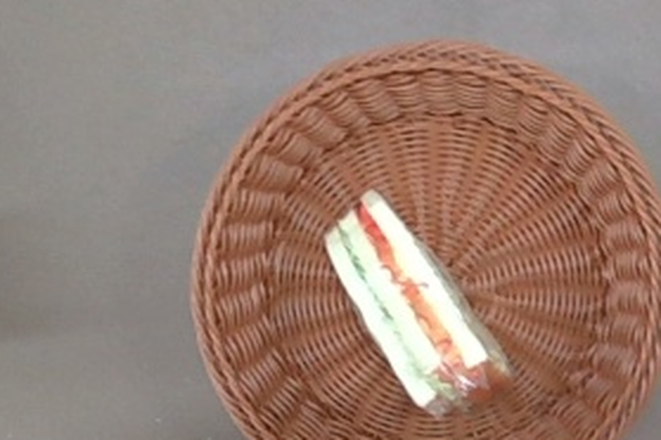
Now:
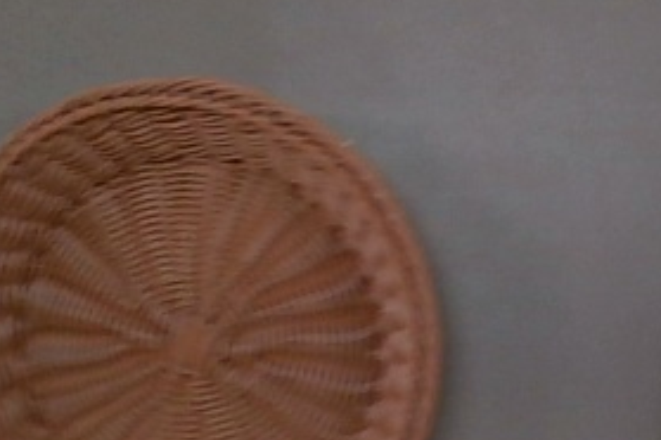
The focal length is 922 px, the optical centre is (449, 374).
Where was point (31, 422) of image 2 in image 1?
[291, 376]
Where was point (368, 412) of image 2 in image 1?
[597, 328]
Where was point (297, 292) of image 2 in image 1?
[523, 228]
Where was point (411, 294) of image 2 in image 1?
[641, 216]
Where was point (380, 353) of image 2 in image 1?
[607, 274]
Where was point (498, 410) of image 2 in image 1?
out of view
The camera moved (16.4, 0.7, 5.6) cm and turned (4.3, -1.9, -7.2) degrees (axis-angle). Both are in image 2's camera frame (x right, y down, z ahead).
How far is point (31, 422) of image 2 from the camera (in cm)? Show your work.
In image 1: (291, 376)
Lens distortion: small
Corrected for the turn = (291, 376) rotated by (-4.3, 1.9, 7.2) degrees = (319, 427)
Disparity in x = 319 - 31 = 288 px
Pixels from centre = 319 - 449 = -130 px
Depth = (focal length · move right - pixels from centre · move ahead) / disparity = (922 · 16.4 - (-130) · 5.6) / 288 = (15120.8 - (-728)) / 288 = 15848.8 / 288 = 55.0 cm
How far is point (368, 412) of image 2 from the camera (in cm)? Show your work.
In image 1: (597, 328)
Lens distortion: small
Corrected for the turn = (597, 328) rotated by (-4.3, 1.9, 7.2) degrees = (629, 418)
Disparity in x = 629 - 368 = 261 px
Pixels from centre = 629 - 449 = 180 px
Depth = (focal length · move right - pixels from centre · move ahead) / disparity = (922 · 16.4 - 180 · 5.6) / 261 = (15120.8 - 1008) / 261 = 14112.8 / 261 = 54.1 cm
